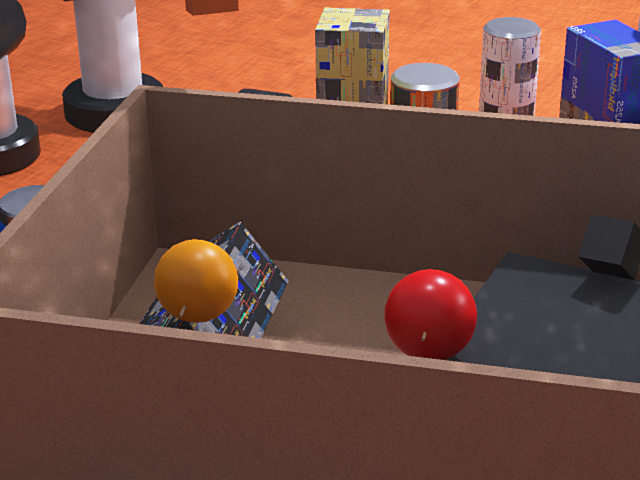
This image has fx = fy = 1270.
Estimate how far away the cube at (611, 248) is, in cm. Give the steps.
True size ≈ 4.9 cm
Opposite edges: (606, 274), (617, 219)
Size in the image = √((617 - 606)² + (274 - 219)²) = 56 px
Distance = focal length × true size / size in the image = 1270 × 4.9 / 56 = 111.1 cm
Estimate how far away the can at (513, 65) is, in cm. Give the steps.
True size ≈ 6.4 cm
Opposite edges: (481, 63), (537, 67)
Size in the image = √((537 - 481)² + (67 - 63)²) = 56 px
Distance = focal length × true size / size in the image = 1270 × 6.4 / 56 = 145.1 cm
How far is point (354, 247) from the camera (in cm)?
120.0
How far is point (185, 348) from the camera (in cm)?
80.8
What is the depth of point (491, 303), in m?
1.03
